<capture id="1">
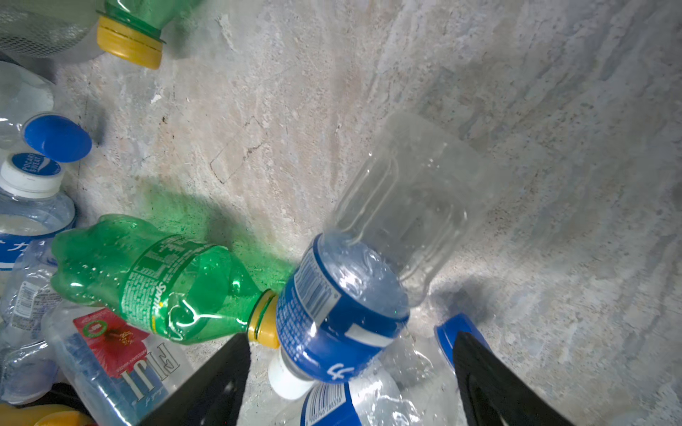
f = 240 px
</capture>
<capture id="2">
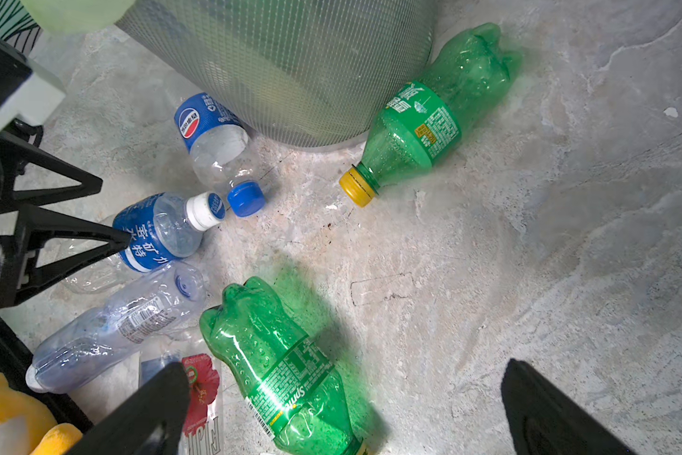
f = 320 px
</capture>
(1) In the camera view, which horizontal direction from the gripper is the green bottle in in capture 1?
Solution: Left
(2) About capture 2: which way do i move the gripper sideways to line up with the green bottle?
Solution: Right
